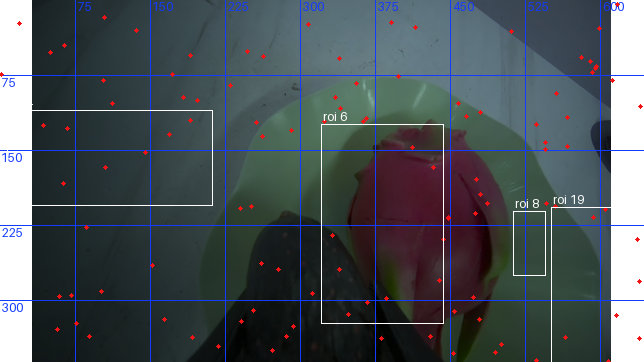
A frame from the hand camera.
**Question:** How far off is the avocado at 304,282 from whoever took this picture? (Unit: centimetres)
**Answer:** 6

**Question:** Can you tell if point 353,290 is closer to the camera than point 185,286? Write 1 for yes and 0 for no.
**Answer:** 1

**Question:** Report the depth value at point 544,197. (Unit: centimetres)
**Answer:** 14

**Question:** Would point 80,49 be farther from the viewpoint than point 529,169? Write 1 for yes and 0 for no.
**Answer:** 1

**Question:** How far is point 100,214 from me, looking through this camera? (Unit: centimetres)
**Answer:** 15

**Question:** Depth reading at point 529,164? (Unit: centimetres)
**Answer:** 14

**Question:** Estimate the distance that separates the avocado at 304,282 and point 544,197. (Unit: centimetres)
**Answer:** 18

